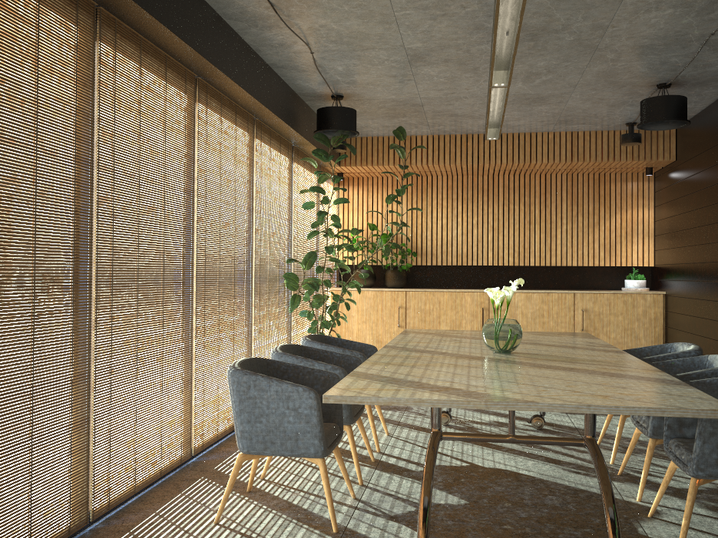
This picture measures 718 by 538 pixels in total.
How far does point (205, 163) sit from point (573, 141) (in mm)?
5752

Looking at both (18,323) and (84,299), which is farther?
(84,299)

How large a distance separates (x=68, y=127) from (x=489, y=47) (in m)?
3.71

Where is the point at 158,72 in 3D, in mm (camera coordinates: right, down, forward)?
(-1409, -1382, 4776)

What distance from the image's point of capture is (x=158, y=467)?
4854 millimetres

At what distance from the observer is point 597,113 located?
27.5 ft

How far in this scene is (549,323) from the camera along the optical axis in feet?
32.7

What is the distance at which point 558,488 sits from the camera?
15.7ft

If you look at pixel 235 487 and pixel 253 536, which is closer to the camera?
pixel 253 536

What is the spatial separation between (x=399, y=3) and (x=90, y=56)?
88.8 inches

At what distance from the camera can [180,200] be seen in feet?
16.9

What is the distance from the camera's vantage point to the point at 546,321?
32.7ft

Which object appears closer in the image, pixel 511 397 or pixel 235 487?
pixel 511 397

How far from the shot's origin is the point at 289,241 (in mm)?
8217

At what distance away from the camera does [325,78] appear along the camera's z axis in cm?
696

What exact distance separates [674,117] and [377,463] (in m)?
4.56

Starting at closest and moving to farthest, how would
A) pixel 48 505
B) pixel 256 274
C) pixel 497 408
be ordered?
pixel 497 408
pixel 48 505
pixel 256 274

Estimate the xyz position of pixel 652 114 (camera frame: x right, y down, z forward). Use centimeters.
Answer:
(300, -158, 694)

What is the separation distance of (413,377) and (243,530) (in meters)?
1.36

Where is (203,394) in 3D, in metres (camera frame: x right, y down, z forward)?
(-1.28, 1.04, 5.63)

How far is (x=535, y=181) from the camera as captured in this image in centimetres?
1062

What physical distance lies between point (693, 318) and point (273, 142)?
219 inches

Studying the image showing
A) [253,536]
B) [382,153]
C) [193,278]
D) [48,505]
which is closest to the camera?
[48,505]
